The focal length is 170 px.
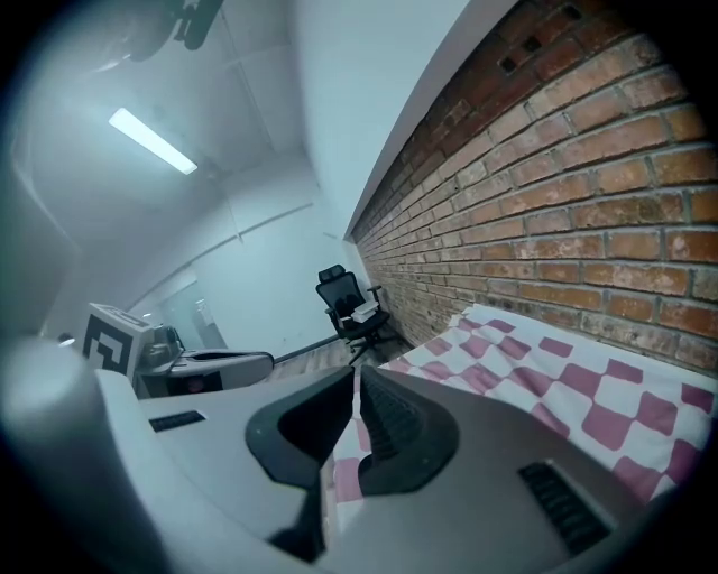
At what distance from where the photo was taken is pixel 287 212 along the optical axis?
234.0 cm

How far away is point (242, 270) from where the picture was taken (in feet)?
7.656

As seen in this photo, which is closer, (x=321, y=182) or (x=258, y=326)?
(x=321, y=182)

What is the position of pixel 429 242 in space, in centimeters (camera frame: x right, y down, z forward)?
(33.3, -20.1, 74.4)

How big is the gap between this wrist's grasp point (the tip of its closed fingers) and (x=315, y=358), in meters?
2.545

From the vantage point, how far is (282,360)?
256.7 centimetres

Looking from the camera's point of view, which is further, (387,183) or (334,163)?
(334,163)

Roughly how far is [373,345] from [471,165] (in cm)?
191.1

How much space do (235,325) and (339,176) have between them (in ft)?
8.863

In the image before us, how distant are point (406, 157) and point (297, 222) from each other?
7.008 feet

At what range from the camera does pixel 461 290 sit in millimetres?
651

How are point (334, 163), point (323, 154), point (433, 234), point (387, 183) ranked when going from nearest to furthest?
1. point (433, 234)
2. point (387, 183)
3. point (334, 163)
4. point (323, 154)

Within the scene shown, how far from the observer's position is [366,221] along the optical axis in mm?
1496

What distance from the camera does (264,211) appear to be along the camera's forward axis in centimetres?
227.9

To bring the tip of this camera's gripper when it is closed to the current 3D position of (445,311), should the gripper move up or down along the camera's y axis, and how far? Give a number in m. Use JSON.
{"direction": "down", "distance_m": 0.081}

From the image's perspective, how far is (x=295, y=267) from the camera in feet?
8.061

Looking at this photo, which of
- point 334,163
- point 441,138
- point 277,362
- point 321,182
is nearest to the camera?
point 441,138

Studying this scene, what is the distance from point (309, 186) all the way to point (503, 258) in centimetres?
268.0

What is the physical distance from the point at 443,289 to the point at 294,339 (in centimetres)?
244.3

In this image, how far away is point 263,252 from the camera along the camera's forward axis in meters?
2.355

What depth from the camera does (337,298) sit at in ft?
6.739

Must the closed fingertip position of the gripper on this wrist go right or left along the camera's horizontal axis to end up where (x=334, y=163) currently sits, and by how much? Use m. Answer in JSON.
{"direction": "left", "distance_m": 0.166}

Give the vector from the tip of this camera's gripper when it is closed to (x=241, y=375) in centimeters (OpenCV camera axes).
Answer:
(-9.9, 2.9, 2.0)

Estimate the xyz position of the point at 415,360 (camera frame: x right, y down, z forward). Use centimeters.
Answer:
(17.1, 22.1, 46.3)

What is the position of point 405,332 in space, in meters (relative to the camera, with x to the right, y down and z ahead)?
(0.516, 0.505, 1.761)

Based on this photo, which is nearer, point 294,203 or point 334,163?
point 334,163

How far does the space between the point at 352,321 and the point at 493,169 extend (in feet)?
5.623
